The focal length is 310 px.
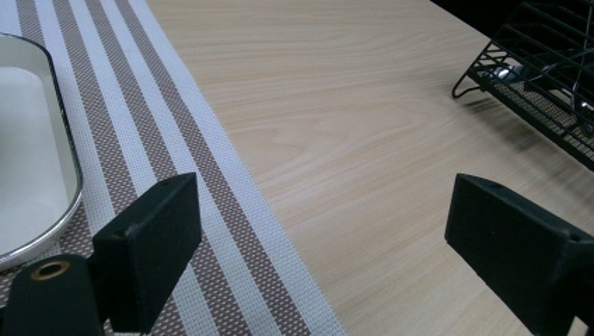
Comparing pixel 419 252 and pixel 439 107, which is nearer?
pixel 419 252

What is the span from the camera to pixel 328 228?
0.169 meters

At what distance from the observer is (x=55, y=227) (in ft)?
0.374

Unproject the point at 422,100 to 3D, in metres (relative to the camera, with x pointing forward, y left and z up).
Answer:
(0.296, -0.122, 0.066)

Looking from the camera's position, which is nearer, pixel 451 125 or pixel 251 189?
pixel 251 189

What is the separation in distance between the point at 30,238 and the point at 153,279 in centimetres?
9.8

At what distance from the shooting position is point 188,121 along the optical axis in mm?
196

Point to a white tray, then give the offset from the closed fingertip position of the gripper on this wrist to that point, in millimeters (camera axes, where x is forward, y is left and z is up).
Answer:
(44, 174), offset (32, 132, 5)

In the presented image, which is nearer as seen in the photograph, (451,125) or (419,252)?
(419,252)

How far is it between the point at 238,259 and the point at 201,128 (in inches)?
3.61

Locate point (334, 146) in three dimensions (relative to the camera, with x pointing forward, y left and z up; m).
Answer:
(0.216, -0.026, 0.016)

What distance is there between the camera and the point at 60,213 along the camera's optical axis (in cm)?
13.5

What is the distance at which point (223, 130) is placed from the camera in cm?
19.8

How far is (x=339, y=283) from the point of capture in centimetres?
15.0

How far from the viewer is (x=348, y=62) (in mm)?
307

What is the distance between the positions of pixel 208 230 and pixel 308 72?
0.592 feet

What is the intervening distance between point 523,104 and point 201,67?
279 millimetres

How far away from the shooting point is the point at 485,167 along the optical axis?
0.247 m
